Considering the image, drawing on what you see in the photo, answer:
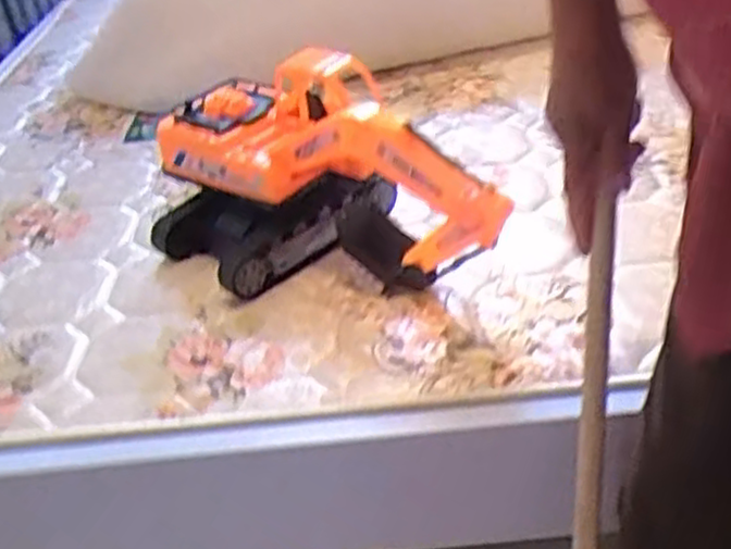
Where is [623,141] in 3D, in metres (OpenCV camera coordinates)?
(0.174, -0.089, 0.550)

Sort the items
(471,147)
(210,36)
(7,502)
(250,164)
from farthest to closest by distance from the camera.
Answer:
(210,36)
(471,147)
(250,164)
(7,502)

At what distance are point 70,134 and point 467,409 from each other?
2.657ft

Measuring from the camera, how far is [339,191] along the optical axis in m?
0.90

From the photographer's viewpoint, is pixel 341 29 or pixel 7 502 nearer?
pixel 7 502

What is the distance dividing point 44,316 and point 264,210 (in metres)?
0.26

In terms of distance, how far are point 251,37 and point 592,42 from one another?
82.9 centimetres

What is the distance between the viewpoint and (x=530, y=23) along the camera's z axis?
139.2 cm

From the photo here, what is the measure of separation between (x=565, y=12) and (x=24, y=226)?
75.6cm

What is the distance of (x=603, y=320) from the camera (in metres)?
0.58

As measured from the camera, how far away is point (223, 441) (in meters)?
0.69

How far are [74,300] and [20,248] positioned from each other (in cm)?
14.9

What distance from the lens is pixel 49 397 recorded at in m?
0.76

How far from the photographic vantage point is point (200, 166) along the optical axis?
0.87 metres

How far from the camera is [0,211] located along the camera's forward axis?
3.394ft

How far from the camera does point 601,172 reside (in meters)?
0.56

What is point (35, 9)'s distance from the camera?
218.3 cm

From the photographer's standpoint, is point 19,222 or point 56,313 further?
point 19,222

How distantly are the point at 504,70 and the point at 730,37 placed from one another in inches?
41.45

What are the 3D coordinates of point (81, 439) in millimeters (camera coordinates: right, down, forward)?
(-247, 144, 713)

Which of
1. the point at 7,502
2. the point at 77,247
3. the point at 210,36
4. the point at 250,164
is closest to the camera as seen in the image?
the point at 7,502

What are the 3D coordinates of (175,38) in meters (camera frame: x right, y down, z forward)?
(-0.281, -0.350, 1.218)
